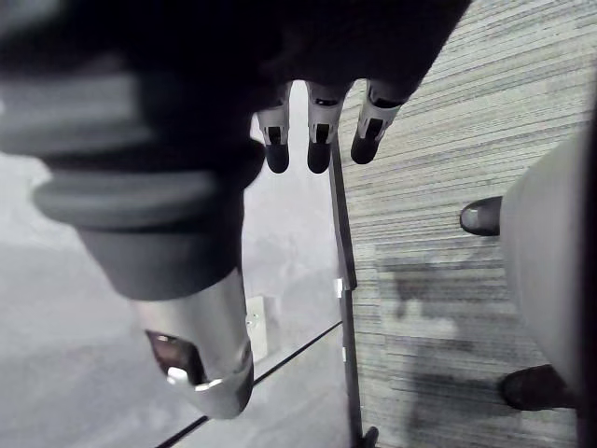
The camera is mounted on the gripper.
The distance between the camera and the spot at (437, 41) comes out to 6.3 cm.
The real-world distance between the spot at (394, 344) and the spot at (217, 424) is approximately 42.8 cm.
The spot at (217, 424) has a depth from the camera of 29.8 cm.
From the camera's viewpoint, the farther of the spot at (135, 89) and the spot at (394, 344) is the spot at (394, 344).
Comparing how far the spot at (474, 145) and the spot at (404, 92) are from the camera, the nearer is the spot at (404, 92).
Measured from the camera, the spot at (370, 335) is 62.6 cm away.
